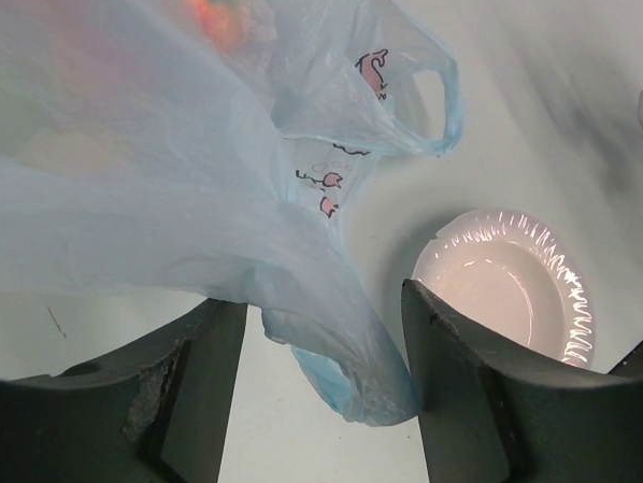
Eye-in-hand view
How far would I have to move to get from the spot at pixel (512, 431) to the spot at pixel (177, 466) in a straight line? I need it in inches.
Roughly 2.5 inches.
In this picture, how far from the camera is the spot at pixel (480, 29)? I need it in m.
Roughly 0.481 metres from the viewpoint.
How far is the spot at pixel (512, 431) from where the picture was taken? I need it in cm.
6.2 centimetres from the camera.
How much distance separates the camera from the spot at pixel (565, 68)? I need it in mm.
It's about 512 millimetres away.
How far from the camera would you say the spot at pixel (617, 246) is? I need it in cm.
Looks like 48.5 centimetres.
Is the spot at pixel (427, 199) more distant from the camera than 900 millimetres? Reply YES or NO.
NO
